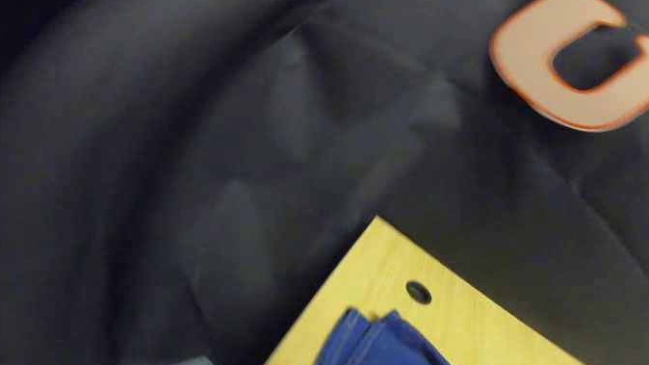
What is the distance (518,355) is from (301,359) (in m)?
0.469

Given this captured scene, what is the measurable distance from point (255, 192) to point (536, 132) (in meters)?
0.529

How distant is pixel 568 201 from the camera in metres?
0.422

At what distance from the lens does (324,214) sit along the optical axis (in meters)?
0.655

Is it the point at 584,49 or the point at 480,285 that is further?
the point at 480,285

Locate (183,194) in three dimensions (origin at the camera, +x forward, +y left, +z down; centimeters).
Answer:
(54.5, 26.9, 0.9)

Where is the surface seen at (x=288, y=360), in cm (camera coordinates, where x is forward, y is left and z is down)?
(28.9, 5.3, 21.6)

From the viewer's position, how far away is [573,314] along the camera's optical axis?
460mm

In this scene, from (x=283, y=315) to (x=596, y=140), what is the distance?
32.09 inches

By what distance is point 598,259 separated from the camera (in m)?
0.406

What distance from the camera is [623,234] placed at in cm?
36.5

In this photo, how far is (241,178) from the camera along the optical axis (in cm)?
58.0

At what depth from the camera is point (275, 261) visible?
2.184 ft

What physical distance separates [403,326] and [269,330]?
51.4cm

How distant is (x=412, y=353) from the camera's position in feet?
1.109

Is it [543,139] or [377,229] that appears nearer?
[543,139]

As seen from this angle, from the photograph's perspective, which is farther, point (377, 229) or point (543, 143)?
point (377, 229)

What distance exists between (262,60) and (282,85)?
0.065 meters

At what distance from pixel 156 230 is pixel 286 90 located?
38.3cm

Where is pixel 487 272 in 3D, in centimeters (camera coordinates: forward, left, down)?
(55.6, -34.2, 20.7)

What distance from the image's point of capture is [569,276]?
0.451 metres
